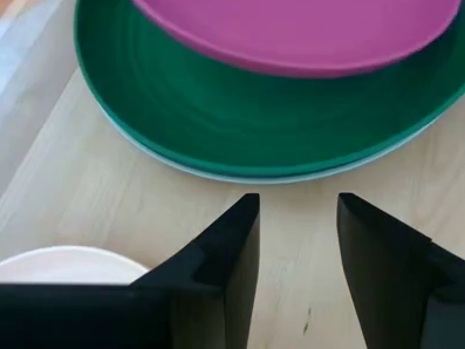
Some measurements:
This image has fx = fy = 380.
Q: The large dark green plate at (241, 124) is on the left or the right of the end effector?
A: Left.
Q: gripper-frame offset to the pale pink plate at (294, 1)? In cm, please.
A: Right: 0.9 cm / up: 5.7 cm / forward: 15.3 cm.
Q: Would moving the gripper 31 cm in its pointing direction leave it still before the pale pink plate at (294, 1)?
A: No.
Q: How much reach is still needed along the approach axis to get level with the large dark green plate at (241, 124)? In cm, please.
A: 11.6 cm.
